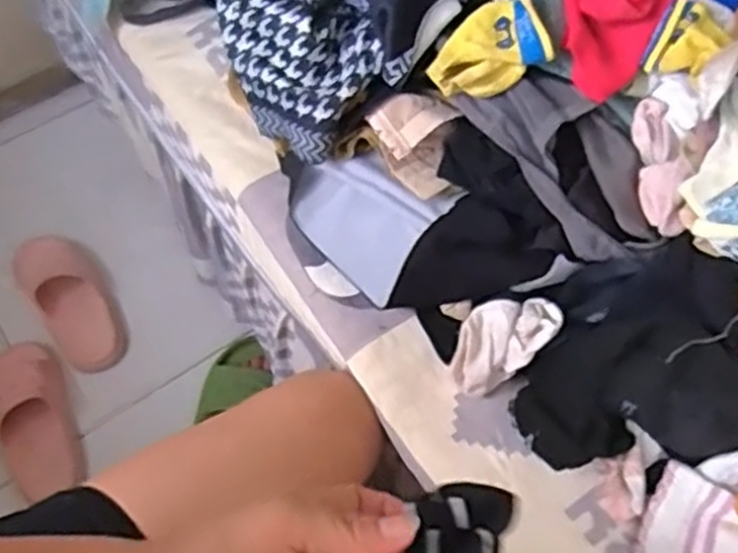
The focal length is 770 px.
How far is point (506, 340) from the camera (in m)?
0.579
